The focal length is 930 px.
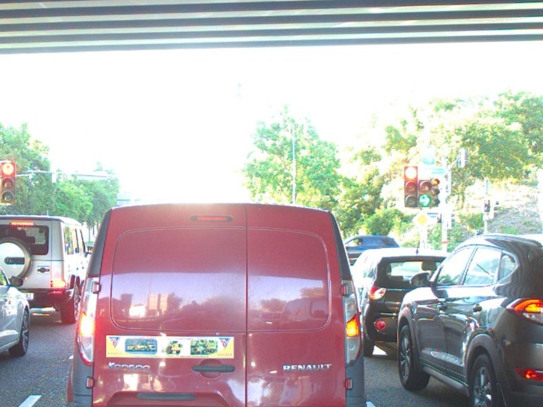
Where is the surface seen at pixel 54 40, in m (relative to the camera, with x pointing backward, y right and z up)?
(-18.30, -4.30, 3.06)

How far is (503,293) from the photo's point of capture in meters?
7.88

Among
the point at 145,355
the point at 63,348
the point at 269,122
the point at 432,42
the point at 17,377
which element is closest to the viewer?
the point at 145,355

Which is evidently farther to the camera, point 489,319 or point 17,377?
point 17,377

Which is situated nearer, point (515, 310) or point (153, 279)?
point (153, 279)

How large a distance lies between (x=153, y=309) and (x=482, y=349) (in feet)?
12.1

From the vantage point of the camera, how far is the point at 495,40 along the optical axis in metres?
18.7

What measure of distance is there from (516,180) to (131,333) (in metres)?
73.0

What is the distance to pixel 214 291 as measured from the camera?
5.05 metres

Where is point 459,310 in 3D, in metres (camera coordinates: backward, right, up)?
(-8.66, 1.74, -0.95)

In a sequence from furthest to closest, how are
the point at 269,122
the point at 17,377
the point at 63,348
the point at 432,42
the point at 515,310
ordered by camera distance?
the point at 269,122
the point at 432,42
the point at 63,348
the point at 17,377
the point at 515,310

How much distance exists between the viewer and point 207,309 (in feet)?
16.5

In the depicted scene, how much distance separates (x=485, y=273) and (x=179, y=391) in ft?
10.00

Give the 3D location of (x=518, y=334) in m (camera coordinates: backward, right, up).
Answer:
(-7.24, 1.91, -0.97)

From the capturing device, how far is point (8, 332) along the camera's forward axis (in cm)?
1117

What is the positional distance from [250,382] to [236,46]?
48.2ft

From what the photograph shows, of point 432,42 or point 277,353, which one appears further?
point 432,42

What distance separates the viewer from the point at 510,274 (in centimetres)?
776

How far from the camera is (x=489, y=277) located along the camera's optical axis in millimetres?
8522

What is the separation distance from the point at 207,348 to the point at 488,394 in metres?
3.63

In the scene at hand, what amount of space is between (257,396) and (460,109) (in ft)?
231

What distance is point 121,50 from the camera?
19.1 m

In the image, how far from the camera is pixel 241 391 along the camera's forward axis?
16.4ft
